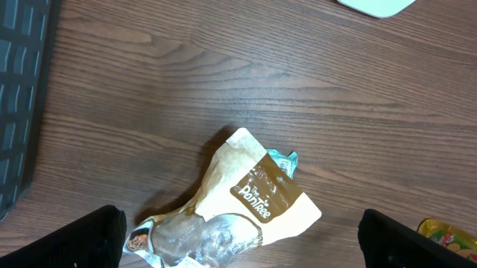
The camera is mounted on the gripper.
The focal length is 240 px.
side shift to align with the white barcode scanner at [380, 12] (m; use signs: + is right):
0.19
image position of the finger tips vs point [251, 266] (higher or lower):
higher
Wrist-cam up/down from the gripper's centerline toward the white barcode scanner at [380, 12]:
up
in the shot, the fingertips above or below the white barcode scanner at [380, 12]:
below
